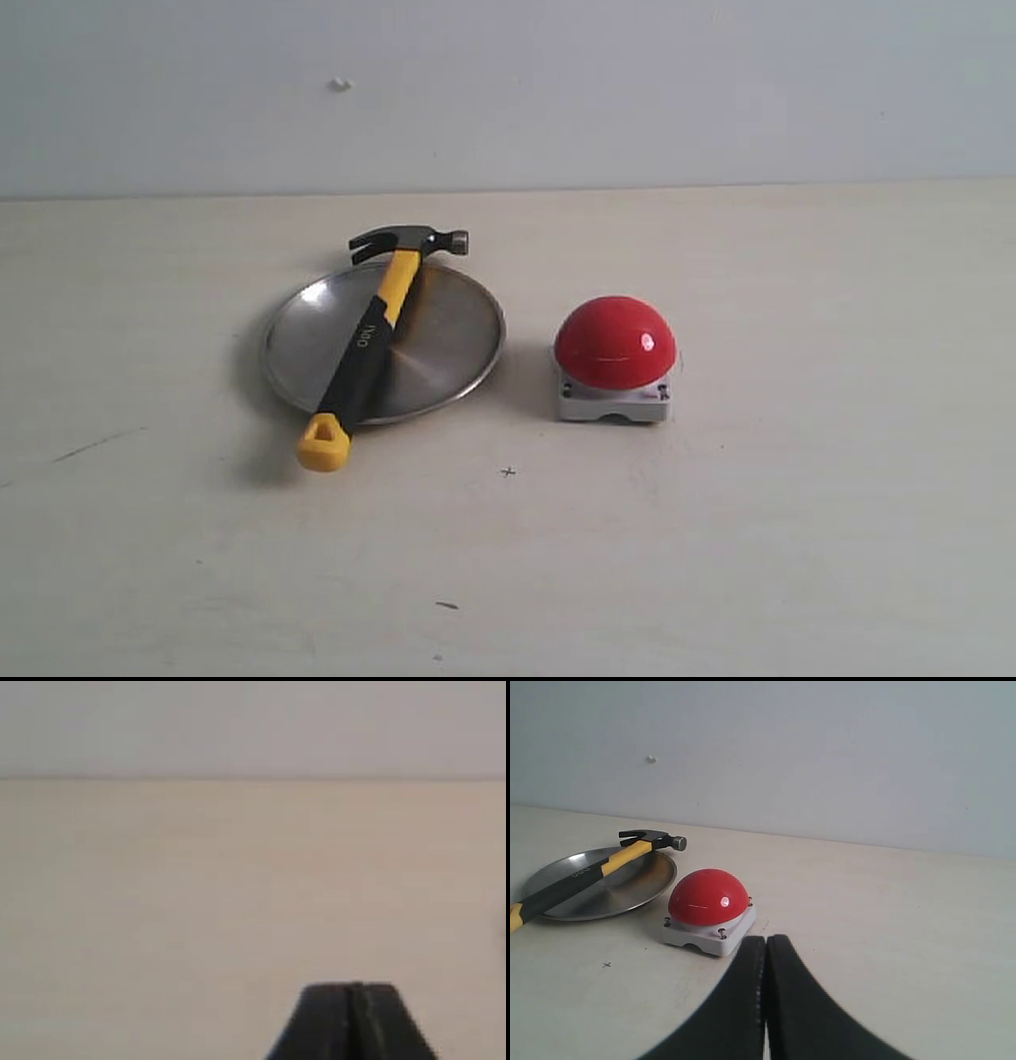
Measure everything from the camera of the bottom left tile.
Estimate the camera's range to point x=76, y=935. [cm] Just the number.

54.3

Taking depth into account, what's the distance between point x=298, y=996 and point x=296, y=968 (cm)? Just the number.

2.6

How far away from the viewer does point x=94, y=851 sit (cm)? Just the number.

64.2

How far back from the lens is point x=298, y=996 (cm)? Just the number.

47.3

